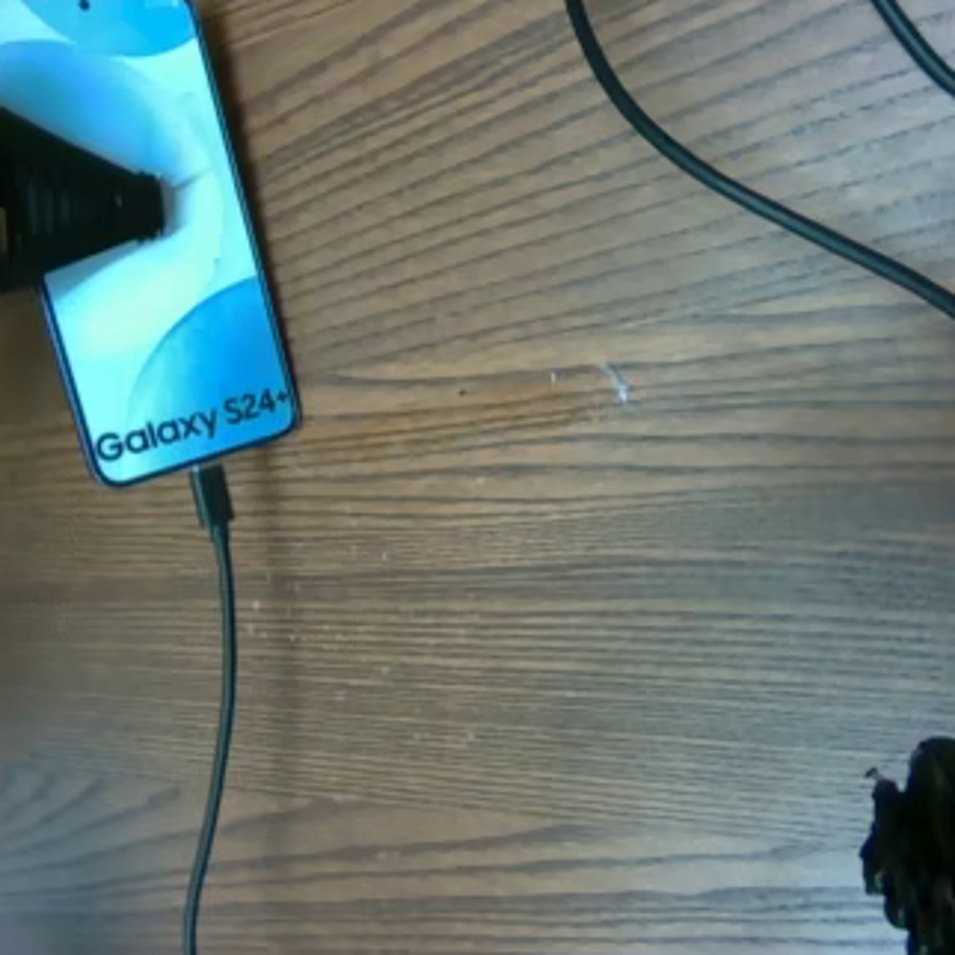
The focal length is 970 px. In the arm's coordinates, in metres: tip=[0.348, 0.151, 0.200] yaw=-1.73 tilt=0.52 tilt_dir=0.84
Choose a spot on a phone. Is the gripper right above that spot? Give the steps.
Phone: pixel (203, 306)
Going straight down, the gripper lands at: (763, 451)
Error right in the image ≈ -0.184 m
Error up in the image ≈ 0.039 m
Image right, in the arm's axes = (cos(yaw), sin(yaw)) = (cos(-1.73), sin(-1.73)) = (-0.159, -0.987)
Image up, in the arm's axes = (-sin(yaw), cos(yaw)) = (0.987, -0.159)
Move = error right × image right + error up × image up = -0.184 × (-0.159, -0.987) + 0.039 × (0.987, -0.159) = (0.068, 0.175) m
Goal = tip + move = (0.348, 0.151) + (0.068, 0.175) = (0.416, 0.326) m
Distance to move = √(0.068² + 0.175²) = 0.188 m
Lined up (within 0.02 m)? 0.188 ≥ 0.02, so no
